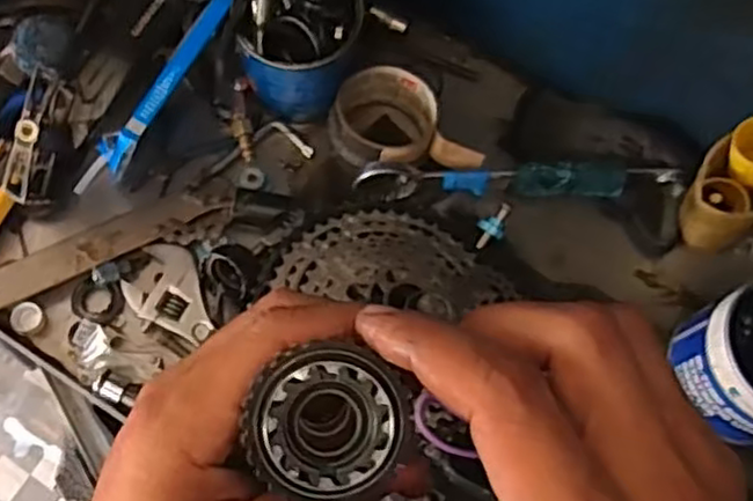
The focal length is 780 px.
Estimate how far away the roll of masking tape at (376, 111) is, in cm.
64.7
